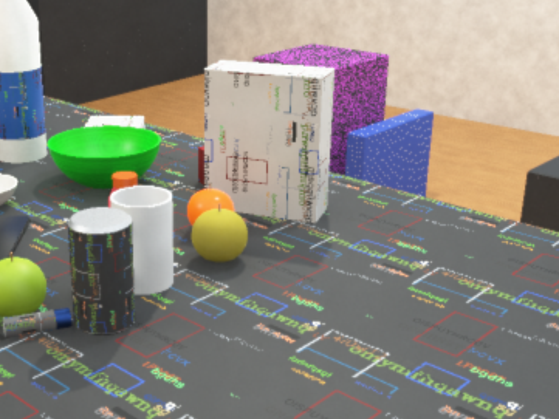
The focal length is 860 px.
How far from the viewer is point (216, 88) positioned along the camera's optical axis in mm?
1169

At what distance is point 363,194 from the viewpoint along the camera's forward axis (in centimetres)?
131.0

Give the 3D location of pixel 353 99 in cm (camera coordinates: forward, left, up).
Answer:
(282.9, -23.6, 35.4)

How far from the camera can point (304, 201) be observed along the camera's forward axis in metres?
1.187

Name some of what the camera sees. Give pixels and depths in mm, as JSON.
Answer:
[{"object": "box", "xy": [270, 136], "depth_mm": 1169}, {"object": "battery", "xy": [37, 322], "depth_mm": 870}, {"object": "bowl", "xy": [104, 146], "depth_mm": 1391}]

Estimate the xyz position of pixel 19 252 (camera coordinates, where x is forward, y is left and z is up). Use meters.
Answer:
(1.069, 0.331, -0.056)

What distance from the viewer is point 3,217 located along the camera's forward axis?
1.158 metres

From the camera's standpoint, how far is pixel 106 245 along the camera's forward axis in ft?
2.763

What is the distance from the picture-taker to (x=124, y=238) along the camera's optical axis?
33.65 inches

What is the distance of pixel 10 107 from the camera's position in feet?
4.510

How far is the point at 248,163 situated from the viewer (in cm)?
119.2

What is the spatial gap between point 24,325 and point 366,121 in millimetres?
2166
